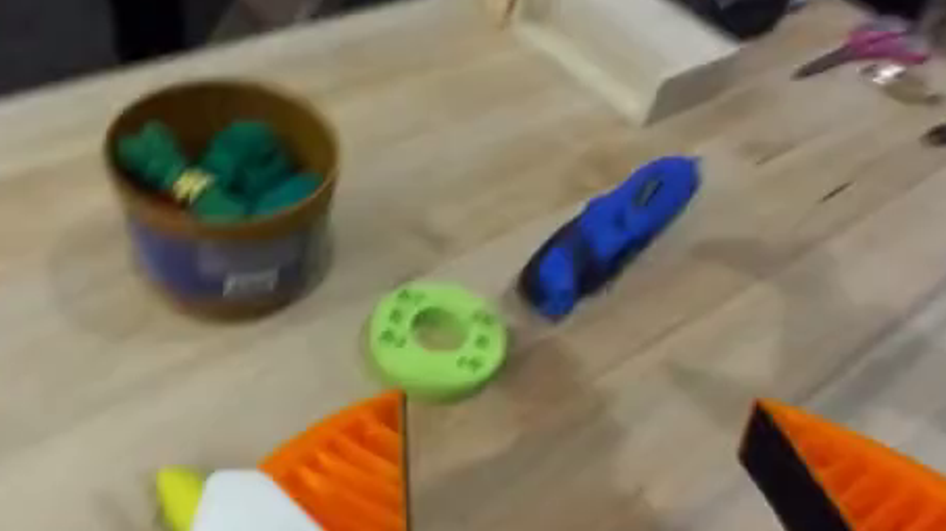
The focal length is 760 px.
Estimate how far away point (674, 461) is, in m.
0.475
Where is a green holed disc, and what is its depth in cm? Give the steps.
Pixel: (436, 336)
Edges: (367, 341), (507, 341)
Size in the image = 507 - 367 = 140 px
Physical size ≈ 9.0 cm
Depth = focal length * physical size / size in the image = 760 * 9.0 / 140 = 48.9 cm
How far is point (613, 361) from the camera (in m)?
0.517
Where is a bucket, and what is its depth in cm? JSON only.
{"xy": [236, 269], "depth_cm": 44.5}
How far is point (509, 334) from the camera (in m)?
0.519
